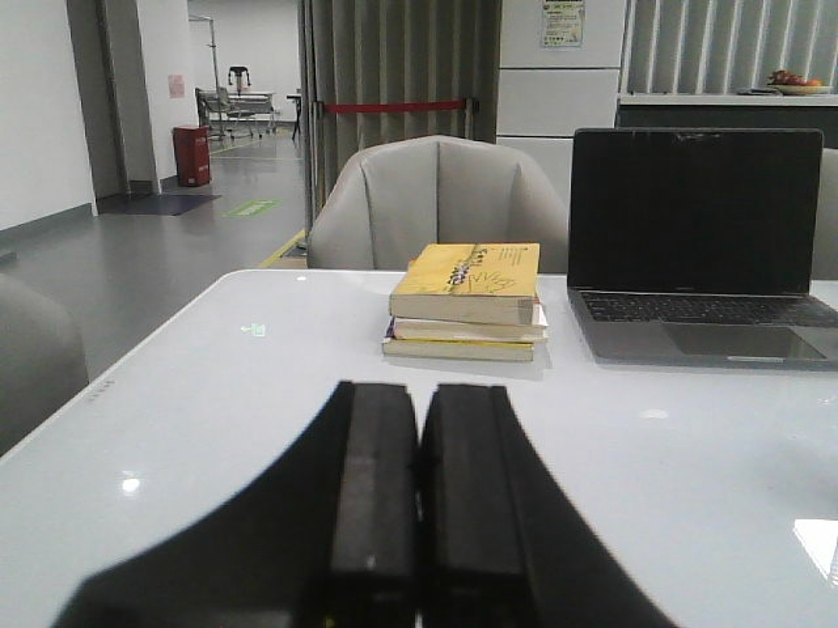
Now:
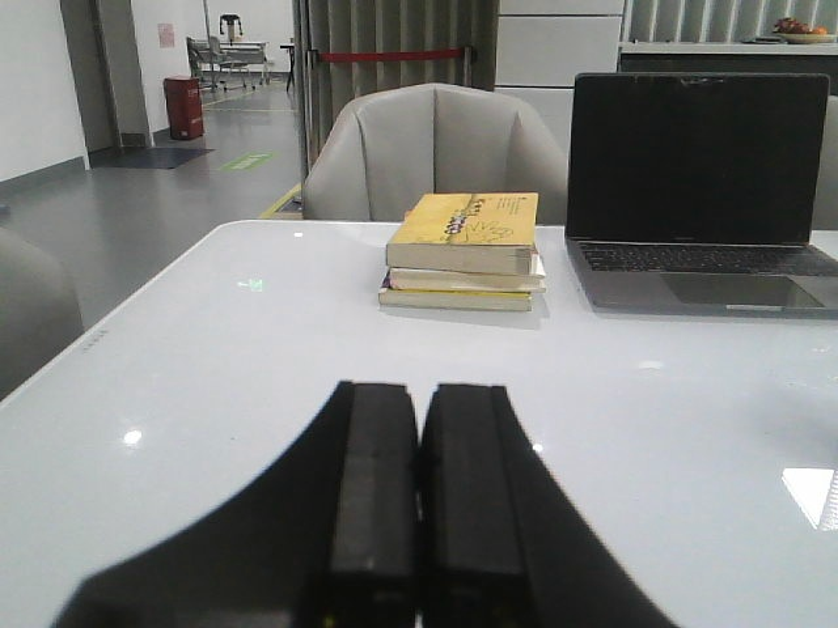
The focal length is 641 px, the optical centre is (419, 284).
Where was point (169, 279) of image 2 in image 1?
[175, 328]
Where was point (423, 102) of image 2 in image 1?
[426, 154]
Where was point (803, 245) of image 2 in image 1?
[803, 295]
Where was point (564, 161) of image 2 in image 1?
[565, 212]
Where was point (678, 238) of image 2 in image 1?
[679, 288]
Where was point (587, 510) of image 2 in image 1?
hidden
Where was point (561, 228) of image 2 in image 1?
[563, 278]
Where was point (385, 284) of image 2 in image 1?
[389, 334]
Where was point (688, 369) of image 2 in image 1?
[691, 422]
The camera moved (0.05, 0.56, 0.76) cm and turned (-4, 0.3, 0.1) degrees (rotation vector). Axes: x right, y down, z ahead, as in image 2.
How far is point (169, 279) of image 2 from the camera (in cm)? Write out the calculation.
In image 1: (175, 328)
Lens distortion: small
With the camera's turn undone = (175, 328) rotated by (4, -0.3, -0.1) degrees = (172, 284)
Shift in y = 284 - 279 = 5 px, too small to triangulate
Depth ≈ 71.6 cm
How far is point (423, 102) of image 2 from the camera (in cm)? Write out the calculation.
In image 1: (426, 154)
Lens distortion: small
With the camera's turn undone = (426, 154) rotated by (4, -0.3, -0.1) degrees = (422, 107)
Shift in y = 107 - 102 = 5 px, too small to triangulate
Depth ≈ 116.9 cm
